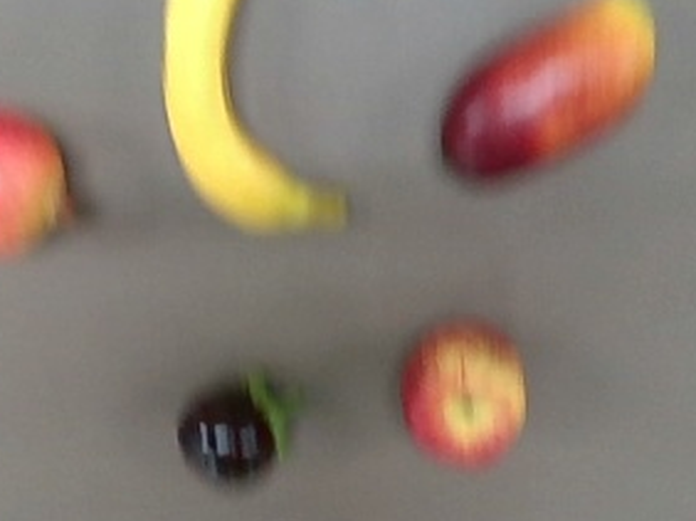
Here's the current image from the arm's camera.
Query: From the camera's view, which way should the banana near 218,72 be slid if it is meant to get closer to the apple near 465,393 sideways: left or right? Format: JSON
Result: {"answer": "right"}
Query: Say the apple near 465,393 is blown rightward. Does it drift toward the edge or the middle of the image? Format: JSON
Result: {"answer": "the edge"}
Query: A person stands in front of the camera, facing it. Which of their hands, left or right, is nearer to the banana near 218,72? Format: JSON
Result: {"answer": "right"}
